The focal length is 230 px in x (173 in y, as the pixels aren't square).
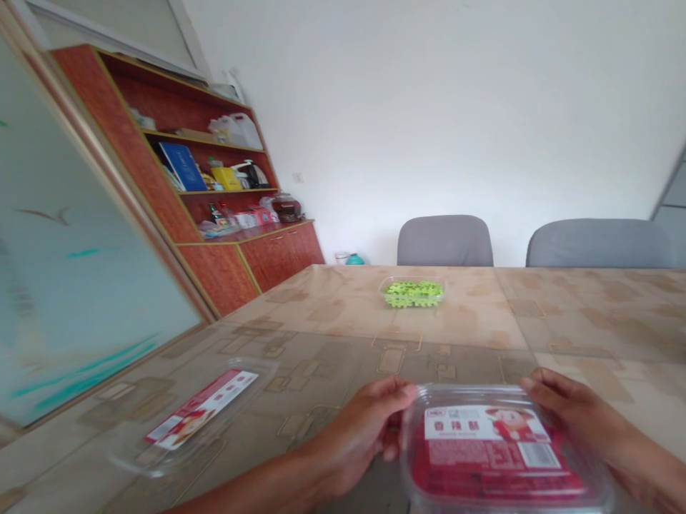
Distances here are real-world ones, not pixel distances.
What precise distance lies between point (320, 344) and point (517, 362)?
33.8 centimetres

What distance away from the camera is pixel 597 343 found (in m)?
0.276

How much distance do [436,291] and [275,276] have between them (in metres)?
1.369

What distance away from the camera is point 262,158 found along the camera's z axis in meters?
1.832

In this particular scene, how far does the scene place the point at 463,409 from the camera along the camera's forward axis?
0.697 ft

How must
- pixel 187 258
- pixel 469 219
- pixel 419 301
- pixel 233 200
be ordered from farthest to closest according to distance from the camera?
pixel 233 200, pixel 187 258, pixel 469 219, pixel 419 301

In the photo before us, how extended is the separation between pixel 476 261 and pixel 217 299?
5.346 feet

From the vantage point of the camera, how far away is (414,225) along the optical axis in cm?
93.7

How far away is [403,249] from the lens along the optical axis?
97.7 cm

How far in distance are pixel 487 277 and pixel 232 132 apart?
1.942 meters

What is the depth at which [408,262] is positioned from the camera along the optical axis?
3.184ft

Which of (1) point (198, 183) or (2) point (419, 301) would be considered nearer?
(2) point (419, 301)

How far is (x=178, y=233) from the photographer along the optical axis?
5.060ft

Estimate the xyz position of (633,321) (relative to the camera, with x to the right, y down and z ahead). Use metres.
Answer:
(0.532, 0.164, 0.291)

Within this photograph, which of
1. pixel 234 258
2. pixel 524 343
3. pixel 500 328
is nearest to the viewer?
pixel 524 343

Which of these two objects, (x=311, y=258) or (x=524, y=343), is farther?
(x=311, y=258)

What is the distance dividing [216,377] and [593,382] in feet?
1.829

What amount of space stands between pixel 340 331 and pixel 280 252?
1.349m

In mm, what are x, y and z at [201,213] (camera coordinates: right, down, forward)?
(-836, -363, 1694)

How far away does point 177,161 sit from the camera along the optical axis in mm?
1411

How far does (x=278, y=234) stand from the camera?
1706mm

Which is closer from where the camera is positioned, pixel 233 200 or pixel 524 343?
pixel 524 343

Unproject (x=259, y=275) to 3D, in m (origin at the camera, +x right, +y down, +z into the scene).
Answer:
(-0.479, 0.150, 1.577)
